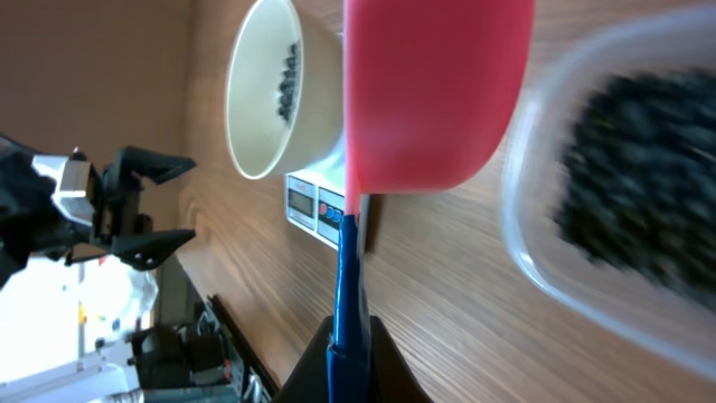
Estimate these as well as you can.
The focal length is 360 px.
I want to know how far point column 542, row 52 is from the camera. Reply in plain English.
It's roughly 233 millimeters from the lens.
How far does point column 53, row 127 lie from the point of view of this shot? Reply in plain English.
The camera is 861 millimeters from point column 53, row 127.
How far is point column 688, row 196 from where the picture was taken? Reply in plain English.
It's roughly 148 millimeters from the lens.
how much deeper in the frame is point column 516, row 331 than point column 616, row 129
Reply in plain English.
The gap is 86 millimeters.
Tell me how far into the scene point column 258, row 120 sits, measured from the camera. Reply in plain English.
About 416 millimeters from the camera.
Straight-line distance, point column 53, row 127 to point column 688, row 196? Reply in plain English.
About 1130 millimeters apart.
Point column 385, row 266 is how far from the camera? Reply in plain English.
Close to 352 millimeters.
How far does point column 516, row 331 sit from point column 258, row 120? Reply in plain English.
roughly 332 millimeters
